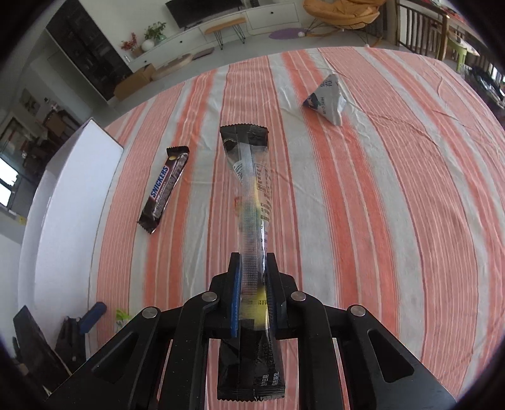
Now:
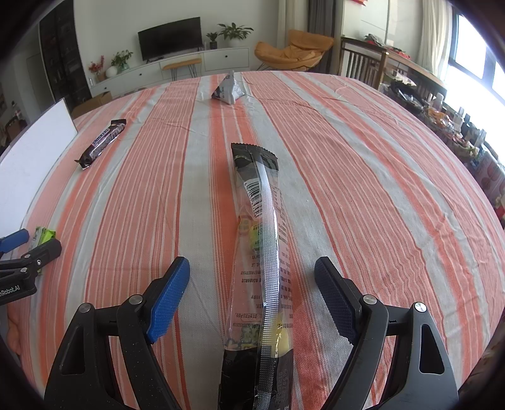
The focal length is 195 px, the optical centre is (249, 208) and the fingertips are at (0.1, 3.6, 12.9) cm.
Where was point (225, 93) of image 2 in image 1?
[327, 108]
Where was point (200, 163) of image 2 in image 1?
[321, 265]
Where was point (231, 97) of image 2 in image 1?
[336, 115]
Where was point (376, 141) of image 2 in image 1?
[486, 205]
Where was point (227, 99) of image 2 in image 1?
[330, 117]
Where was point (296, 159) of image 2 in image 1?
[423, 260]
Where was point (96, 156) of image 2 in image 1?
[162, 212]
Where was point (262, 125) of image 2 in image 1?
[387, 183]
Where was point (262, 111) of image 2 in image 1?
[381, 147]
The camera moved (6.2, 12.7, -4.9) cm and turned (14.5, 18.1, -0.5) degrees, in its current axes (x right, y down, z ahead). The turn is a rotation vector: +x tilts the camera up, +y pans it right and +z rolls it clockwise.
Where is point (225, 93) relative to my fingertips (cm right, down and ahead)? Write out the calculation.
Match in image 1: (327, 108)
Lens distortion: too large to triangulate
Depth ≈ 27.4 cm
Right of the camera ≈ -3.8 cm
Down from the camera ≈ -18.7 cm
Offset = (right, down, depth) - fingertips = (-3.8, -18.7, 27.4) - (0.1, 3.6, 12.9) = (-3.9, -22.3, 14.5) cm
Between the fingers? no
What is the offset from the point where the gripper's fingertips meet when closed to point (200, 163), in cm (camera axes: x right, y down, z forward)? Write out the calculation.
Match in image 1: (321, 265)
Lens distortion: small
With the camera's turn undone = (321, 265) rotated by (-14.5, -18.1, 0.5) degrees = (259, 319)
Shift in y = 319 - 163 = 156 px
Pixels from centre = 319 - 208 = 111 px
Depth = (focal length * move down - pixels from centre * move ahead) / shift = (195 * 12.7 - 111 * (-4.9)) / 156 = (2476.5 - (-543.9)) / 156 = 3020.4 / 156 = 19.4 cm
Right of the camera ≈ -5.1 cm
Down from the camera ≈ -4.8 cm
Offset = (right, down, depth) - fingertips = (-5.1, -4.8, 19.4) - (0.1, 3.6, 12.9) = (-5.2, -8.4, 6.5) cm
Between the fingers? no
